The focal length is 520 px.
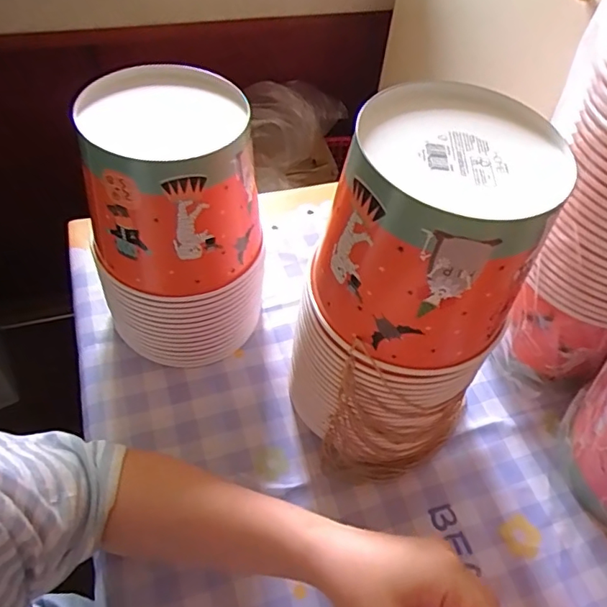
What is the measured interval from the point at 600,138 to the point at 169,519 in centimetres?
39.5

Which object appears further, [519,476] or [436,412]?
[519,476]

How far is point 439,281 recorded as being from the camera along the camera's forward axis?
1.005ft

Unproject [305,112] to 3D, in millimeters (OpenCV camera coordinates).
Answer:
(3, -351, 959)

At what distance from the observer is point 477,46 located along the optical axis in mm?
1179

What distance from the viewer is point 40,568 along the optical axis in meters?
0.330

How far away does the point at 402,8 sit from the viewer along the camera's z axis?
1125mm

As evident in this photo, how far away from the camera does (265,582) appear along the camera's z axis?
0.426 metres

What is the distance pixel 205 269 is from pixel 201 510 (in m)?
0.191

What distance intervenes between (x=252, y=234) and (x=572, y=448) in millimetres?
355

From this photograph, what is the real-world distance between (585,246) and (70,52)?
761mm

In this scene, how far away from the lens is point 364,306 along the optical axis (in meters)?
0.344

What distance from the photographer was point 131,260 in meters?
0.429

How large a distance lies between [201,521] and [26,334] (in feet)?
4.022

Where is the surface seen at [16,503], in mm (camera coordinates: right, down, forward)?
(-168, 118, 306)

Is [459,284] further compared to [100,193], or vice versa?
[100,193]

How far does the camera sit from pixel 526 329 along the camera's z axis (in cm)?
49.8

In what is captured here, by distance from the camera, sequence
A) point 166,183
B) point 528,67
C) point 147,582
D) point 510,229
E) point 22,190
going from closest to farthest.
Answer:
1. point 510,229
2. point 166,183
3. point 147,582
4. point 22,190
5. point 528,67

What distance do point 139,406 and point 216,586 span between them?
0.178 meters

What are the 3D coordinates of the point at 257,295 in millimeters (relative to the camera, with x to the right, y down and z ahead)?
(-47, -8, 525)

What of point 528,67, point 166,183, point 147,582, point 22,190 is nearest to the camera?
point 166,183

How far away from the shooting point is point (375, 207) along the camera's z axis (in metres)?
0.297
